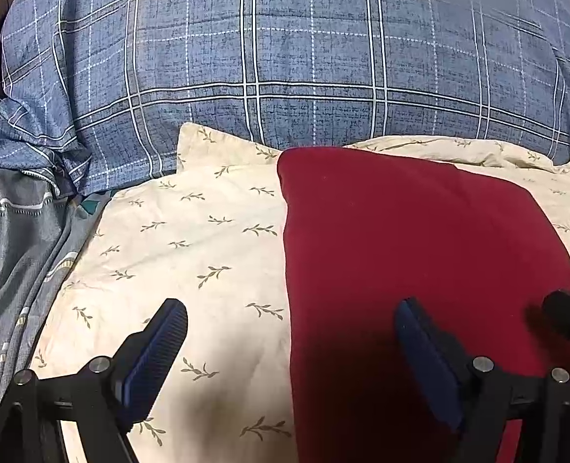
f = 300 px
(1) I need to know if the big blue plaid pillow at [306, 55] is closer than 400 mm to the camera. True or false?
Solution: True
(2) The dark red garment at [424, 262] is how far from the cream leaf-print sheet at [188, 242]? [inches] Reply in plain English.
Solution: The distance of the cream leaf-print sheet at [188, 242] from the dark red garment at [424, 262] is about 7.0 in.
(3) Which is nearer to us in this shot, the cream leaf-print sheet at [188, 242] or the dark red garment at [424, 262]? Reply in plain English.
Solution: Checking the cream leaf-print sheet at [188, 242] against the dark red garment at [424, 262], the one with less depth is the dark red garment.
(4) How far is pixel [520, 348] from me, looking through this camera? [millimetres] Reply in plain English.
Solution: The range from the camera to pixel [520, 348] is 103 mm.
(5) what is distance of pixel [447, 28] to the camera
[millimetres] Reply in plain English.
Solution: The range from the camera to pixel [447, 28] is 280 mm.
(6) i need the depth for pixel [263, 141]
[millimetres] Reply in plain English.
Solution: Looking through the camera, pixel [263, 141] is about 338 mm away.
